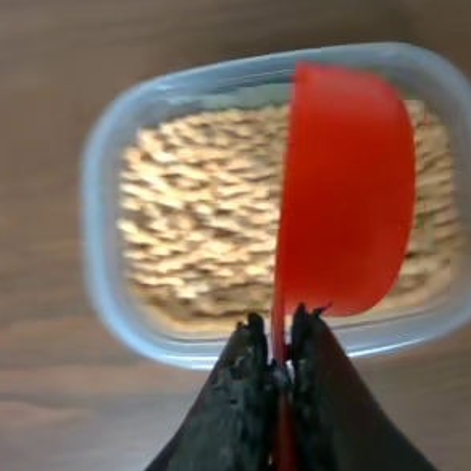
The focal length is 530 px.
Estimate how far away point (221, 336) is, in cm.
20.5
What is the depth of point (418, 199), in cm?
21.9
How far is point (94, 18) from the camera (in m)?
0.304
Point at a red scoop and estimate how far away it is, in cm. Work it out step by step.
Location: (345, 192)
Edge pixels: (281, 210), (410, 223)
Span in the image = sqrt((410 - 281)^2 + (223 - 210)^2) = 130 px
Real span: about 2.8 cm
Distance from the camera = focal length * real span / span in the image = 530 * 2.8 / 130 = 11.4 cm
